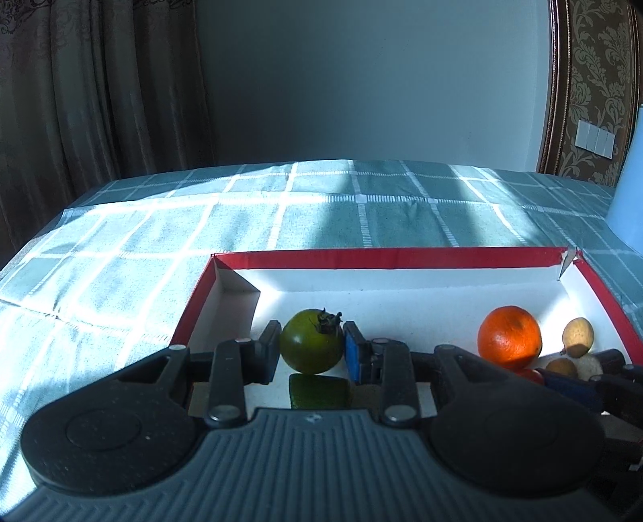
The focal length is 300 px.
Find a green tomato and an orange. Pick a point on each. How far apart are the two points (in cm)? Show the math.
Green tomato: pixel (311, 341), depth ≈ 13.5 cm
Orange: pixel (510, 341), depth ≈ 14.1 cm
Difference in the image plane ≈ 11.5 cm
Depth difference = 14.1 - 13.5 = 0.6 cm
Total distance = √(difference in the image plane² + depth difference²) = √(11.5² + 0.6²) = 11.5 cm
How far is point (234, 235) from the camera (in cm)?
29.9
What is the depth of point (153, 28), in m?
0.69
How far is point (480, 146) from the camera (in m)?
0.85
